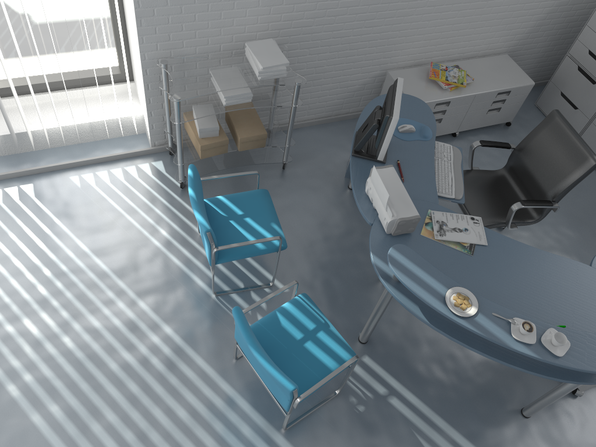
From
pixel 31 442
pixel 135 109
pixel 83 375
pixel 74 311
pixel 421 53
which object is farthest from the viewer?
pixel 421 53

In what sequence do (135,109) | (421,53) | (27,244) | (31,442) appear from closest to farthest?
(31,442) < (27,244) < (135,109) < (421,53)

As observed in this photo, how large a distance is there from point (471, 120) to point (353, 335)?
2294 mm

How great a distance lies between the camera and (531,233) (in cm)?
399

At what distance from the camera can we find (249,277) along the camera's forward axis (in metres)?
3.41

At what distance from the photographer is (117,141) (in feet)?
13.0

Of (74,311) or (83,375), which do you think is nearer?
(83,375)

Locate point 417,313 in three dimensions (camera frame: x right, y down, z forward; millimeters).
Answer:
(585, 442, 2535)

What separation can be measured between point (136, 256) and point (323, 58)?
1982mm

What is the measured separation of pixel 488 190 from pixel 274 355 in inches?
75.8

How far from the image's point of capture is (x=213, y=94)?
3.43 metres

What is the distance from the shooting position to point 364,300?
342cm

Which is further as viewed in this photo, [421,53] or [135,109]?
[421,53]

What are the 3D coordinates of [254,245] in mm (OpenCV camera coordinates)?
(-262, 133, 3072)

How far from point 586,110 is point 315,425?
11.8 ft

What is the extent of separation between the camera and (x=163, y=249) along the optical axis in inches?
135

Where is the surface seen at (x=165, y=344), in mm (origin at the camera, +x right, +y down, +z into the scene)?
(-786, 717, 3050)

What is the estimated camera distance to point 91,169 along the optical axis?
148 inches

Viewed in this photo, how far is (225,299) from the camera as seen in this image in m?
3.28

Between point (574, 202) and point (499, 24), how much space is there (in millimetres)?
1611

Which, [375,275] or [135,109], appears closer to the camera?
[375,275]

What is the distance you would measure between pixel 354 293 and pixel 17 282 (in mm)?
2110

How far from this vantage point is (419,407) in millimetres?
3035
